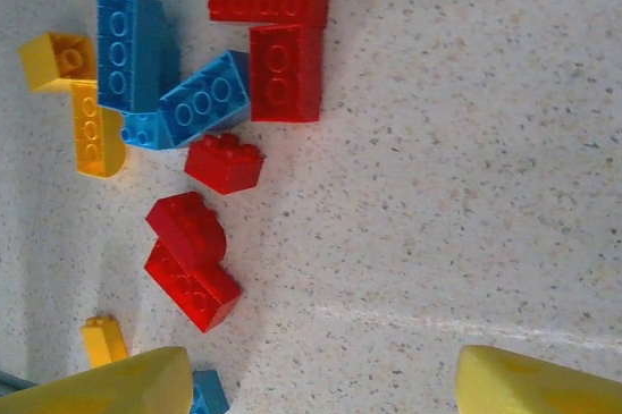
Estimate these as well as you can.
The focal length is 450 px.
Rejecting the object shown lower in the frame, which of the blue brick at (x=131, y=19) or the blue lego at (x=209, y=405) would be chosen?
the blue brick
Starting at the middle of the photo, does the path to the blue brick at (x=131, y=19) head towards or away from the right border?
away from
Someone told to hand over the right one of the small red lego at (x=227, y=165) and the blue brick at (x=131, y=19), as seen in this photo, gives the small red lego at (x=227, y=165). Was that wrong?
no
